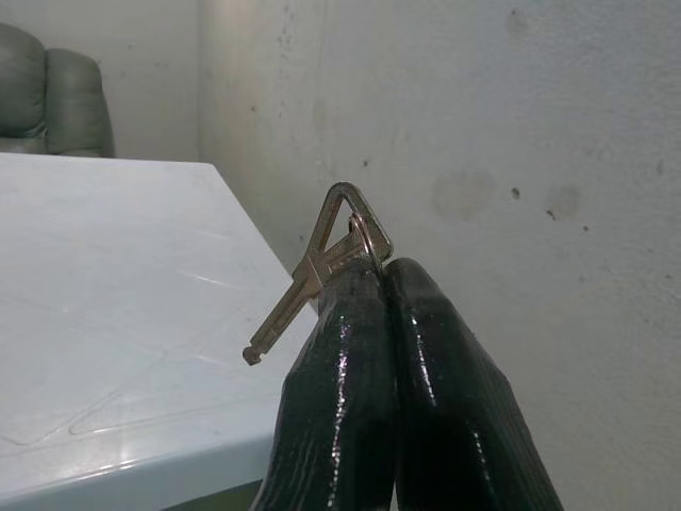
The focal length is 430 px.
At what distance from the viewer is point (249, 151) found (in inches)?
38.13

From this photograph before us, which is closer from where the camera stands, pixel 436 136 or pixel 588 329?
pixel 588 329

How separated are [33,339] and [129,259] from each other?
0.486 feet

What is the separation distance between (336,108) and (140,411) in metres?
0.456

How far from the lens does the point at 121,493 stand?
0.232 metres

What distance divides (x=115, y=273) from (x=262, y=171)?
50.7cm

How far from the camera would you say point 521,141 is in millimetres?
307

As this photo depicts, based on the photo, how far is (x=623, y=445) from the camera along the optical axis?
25.0cm

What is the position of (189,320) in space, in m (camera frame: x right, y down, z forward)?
(-0.128, 0.060, 0.363)

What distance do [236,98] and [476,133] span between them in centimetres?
84.1

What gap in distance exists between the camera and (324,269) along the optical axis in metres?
0.108

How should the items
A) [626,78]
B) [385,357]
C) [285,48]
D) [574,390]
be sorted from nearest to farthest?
[385,357], [626,78], [574,390], [285,48]

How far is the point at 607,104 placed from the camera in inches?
9.90

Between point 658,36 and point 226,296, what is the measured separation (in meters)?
0.364

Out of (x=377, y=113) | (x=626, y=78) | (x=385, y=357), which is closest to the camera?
(x=385, y=357)

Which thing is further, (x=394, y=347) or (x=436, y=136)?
(x=436, y=136)

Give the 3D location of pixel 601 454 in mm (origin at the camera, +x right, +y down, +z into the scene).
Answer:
(160, 125, 262)

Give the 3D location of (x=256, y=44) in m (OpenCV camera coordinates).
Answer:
(-0.177, -0.433, 0.901)

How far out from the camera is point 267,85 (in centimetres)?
85.5

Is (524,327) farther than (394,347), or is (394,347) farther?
(524,327)

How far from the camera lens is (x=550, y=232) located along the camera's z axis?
28.9 centimetres

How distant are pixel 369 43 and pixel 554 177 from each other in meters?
0.313

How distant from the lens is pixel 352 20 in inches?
21.35
